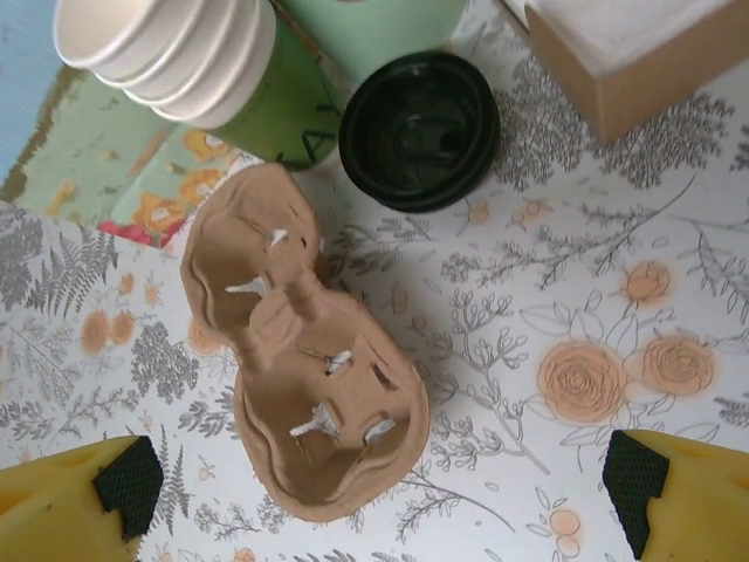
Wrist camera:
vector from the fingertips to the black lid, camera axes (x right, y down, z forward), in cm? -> 2.3, -12.4, 17.5
